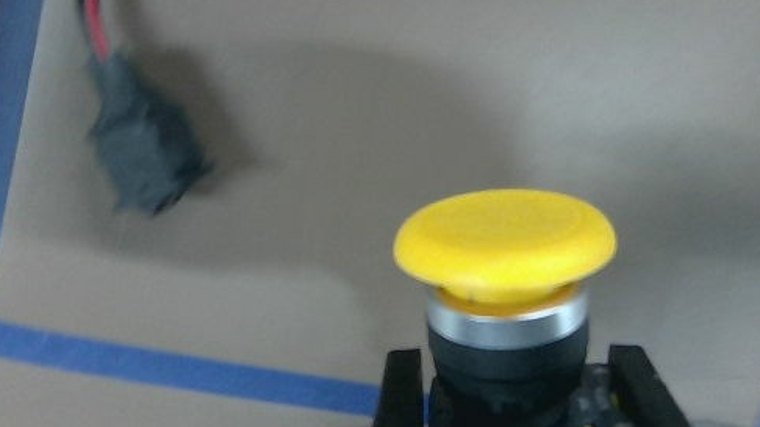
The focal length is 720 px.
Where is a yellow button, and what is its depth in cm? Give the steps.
Location: (510, 246)
Edges: (394, 247), (615, 247)
Span in pixels = 615 - 394 = 221 px
Actual span: about 4.1 cm
Distance = focal length * actual span / span in pixels = 720 * 4.1 / 221 = 13.4 cm
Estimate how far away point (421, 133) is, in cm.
20.0
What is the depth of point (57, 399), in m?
0.197
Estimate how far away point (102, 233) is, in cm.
19.1
